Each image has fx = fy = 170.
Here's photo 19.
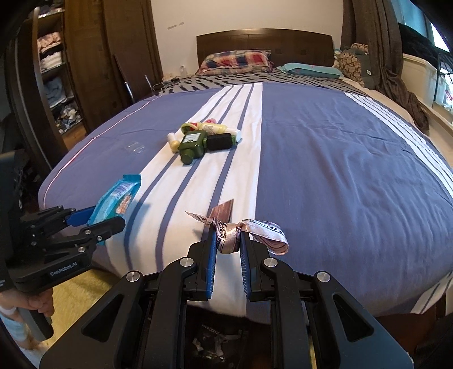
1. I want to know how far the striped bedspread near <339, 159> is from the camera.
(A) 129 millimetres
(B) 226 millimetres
B
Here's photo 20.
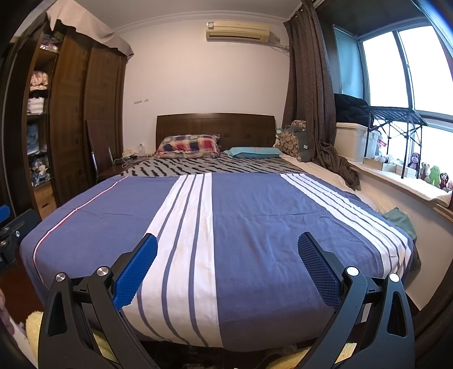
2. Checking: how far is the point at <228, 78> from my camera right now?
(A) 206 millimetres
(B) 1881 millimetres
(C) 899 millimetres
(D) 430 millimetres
B
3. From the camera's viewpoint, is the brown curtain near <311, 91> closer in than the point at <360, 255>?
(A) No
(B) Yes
A
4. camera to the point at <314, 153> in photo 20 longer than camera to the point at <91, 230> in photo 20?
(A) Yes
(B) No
A
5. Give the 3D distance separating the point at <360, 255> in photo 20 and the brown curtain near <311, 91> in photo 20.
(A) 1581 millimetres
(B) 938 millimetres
A
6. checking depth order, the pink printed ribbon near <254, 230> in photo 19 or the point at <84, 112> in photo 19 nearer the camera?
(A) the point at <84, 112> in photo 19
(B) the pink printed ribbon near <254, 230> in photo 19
B
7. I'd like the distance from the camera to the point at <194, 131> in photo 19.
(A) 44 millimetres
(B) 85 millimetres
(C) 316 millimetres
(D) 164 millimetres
C
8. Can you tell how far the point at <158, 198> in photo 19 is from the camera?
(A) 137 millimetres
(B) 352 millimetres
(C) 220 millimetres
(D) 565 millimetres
C
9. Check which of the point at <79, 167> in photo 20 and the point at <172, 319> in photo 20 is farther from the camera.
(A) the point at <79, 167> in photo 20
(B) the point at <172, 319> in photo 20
A
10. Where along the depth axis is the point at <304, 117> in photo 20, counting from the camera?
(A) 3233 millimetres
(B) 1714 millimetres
B
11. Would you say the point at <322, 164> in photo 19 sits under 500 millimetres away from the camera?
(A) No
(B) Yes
B
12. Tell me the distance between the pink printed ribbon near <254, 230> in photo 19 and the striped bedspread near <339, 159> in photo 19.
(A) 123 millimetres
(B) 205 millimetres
B
